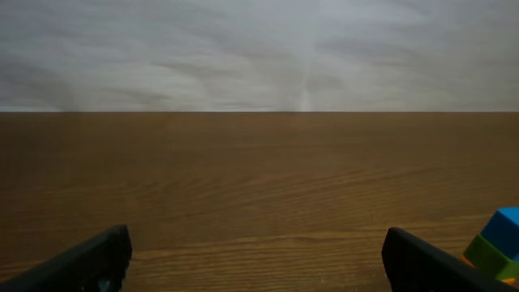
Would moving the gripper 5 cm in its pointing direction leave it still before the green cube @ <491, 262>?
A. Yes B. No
A
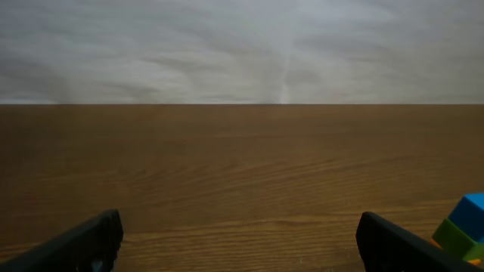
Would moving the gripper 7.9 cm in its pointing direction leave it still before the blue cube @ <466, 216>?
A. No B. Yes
B
